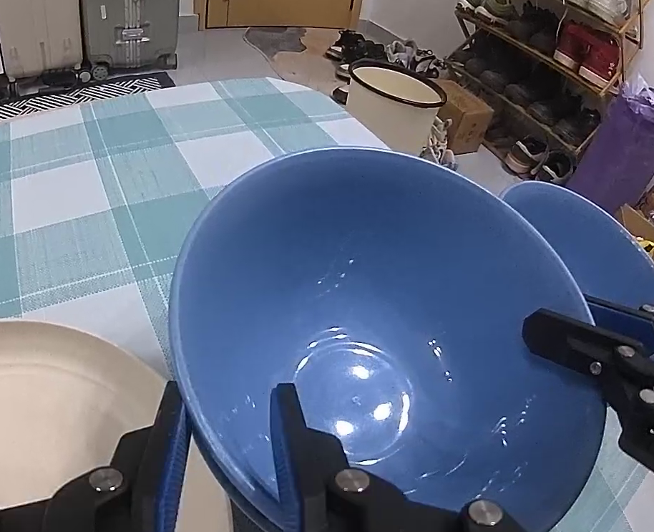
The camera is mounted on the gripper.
Please report the distance between the lens and the point at (489,317).
approximately 21.5 centimetres
Can you tell how far the point at (149,507) is from the camera?
approximately 6.7 centimetres
i need the depth for the point at (476,329)
approximately 21.8 centimetres
